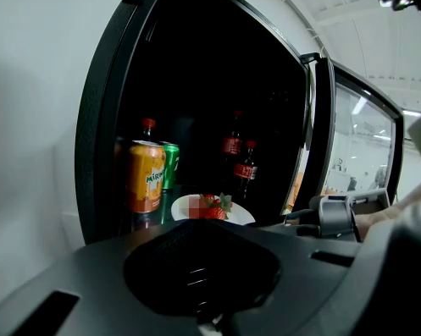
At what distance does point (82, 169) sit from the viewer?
79mm

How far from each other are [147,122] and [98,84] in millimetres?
165

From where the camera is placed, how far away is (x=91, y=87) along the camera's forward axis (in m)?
0.064

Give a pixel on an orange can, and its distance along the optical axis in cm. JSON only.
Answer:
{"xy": [146, 180], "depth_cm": 17.4}

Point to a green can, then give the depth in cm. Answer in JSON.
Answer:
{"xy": [169, 166], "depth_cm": 29.1}

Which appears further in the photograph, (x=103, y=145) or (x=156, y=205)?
(x=156, y=205)

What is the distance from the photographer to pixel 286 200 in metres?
0.295

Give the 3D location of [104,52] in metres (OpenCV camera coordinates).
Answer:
(-0.086, -0.095, 0.058)

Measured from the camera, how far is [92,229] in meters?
0.096

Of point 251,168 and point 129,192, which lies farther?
point 251,168

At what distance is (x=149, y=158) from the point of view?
0.554 ft

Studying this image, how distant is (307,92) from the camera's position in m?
0.232

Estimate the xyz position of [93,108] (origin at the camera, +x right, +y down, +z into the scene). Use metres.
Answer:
(-0.093, -0.046, 0.071)

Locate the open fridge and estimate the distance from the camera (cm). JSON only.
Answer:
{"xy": [95, 122], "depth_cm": 7.5}

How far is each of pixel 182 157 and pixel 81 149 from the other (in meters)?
0.345

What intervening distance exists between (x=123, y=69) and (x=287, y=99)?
31.8 centimetres

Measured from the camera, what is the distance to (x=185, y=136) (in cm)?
40.5

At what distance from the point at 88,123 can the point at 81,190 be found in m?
0.062

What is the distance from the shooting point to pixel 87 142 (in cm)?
7.6

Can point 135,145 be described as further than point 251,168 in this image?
No
